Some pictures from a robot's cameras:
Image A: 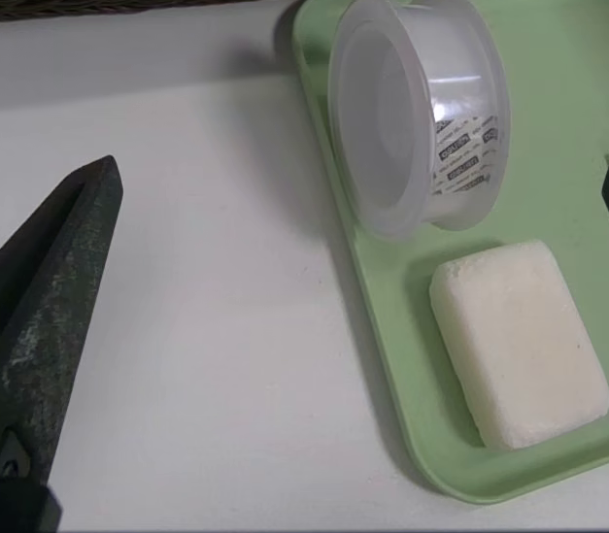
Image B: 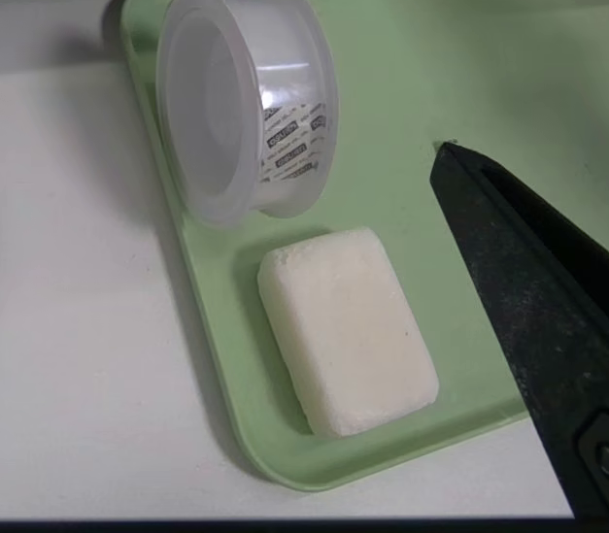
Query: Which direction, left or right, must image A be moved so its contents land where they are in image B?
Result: left
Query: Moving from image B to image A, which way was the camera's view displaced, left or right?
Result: left
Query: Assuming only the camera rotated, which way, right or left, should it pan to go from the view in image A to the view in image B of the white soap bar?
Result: right
